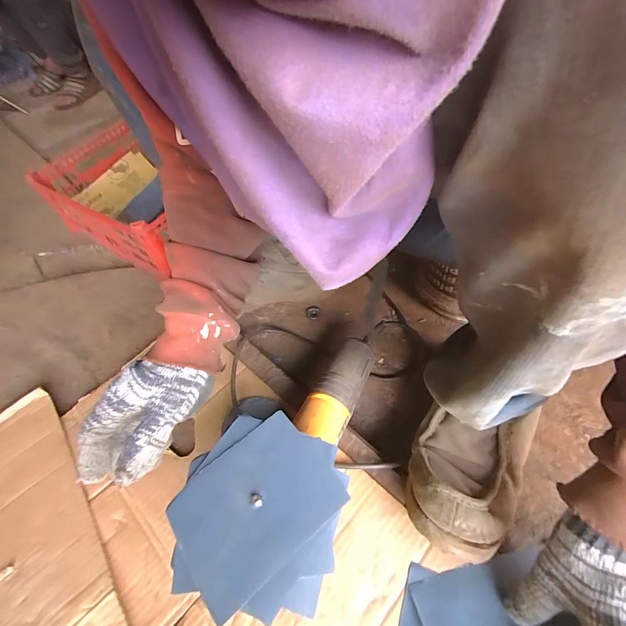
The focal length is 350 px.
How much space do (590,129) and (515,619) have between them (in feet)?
1.330

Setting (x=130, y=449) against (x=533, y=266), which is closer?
(x=533, y=266)

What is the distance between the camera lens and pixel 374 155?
0.125m

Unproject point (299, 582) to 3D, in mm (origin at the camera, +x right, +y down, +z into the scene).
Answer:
(-11, 219, 282)

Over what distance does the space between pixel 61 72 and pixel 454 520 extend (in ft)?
6.538

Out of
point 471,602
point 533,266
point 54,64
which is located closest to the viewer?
point 533,266

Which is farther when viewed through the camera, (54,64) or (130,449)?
(54,64)

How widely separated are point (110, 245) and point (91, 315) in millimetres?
174

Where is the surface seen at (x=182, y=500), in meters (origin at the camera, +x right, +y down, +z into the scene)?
(-0.127, 0.182, 0.335)

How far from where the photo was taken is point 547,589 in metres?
0.290

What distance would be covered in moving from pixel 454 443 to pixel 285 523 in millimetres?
206

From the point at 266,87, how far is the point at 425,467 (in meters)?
0.376

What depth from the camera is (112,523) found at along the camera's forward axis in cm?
40.5

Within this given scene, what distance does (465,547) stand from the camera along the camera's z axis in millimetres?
321

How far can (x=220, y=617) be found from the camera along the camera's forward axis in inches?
10.67

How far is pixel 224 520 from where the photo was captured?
12.43 inches

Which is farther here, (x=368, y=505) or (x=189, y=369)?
(x=368, y=505)

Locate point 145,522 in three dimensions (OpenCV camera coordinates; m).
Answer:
(-0.197, 0.248, 0.409)

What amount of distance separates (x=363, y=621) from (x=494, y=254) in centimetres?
37.1

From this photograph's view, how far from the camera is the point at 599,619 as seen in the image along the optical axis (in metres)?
0.250

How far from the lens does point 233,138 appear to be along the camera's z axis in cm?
14.9

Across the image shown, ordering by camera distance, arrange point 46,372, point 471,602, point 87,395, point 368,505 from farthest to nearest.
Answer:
point 46,372 → point 87,395 → point 368,505 → point 471,602

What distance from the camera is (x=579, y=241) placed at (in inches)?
4.06
